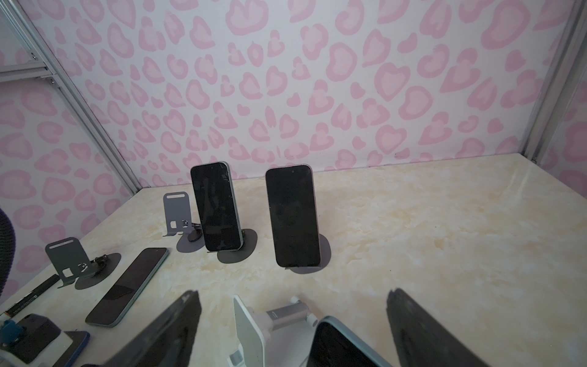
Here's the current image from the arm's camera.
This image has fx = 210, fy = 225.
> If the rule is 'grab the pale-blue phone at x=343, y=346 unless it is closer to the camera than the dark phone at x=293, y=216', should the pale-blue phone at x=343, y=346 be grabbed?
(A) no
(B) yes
(A) no
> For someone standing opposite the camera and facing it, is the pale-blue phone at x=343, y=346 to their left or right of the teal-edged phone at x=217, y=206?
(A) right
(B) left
(B) left
